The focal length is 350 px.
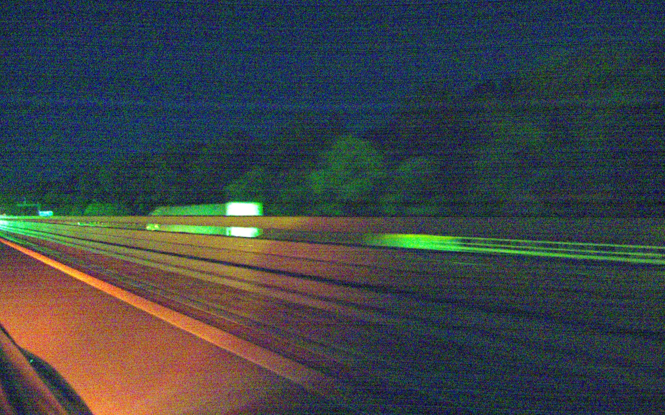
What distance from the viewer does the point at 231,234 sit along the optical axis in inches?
197

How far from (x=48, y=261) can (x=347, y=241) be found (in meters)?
11.8

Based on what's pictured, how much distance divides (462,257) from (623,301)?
97 cm

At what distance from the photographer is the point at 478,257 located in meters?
2.63

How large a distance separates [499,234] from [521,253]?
235 mm

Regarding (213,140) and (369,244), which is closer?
(369,244)

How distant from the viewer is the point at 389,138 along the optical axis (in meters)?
51.3

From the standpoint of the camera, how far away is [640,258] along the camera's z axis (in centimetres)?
249

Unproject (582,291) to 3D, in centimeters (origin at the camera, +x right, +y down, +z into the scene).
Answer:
(164, 53, 222)

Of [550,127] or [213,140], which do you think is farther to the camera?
[213,140]

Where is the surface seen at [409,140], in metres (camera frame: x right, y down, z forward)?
(10.37, -8.13, 43.56)

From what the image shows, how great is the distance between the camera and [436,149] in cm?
4560

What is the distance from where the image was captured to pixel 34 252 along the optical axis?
45.7ft

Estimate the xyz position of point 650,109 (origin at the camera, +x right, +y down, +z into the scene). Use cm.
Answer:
(3113, -910, 3329)

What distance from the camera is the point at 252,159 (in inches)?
2787

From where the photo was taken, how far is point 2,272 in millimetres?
9074

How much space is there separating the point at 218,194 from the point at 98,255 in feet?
208

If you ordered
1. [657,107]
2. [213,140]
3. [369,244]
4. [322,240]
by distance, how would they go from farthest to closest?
[213,140], [657,107], [322,240], [369,244]

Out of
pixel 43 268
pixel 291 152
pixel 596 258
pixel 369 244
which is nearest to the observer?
pixel 596 258

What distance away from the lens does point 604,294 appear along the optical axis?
2151 millimetres

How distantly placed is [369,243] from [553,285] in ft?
5.28

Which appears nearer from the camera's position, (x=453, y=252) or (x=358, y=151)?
(x=453, y=252)

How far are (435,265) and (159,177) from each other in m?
78.9
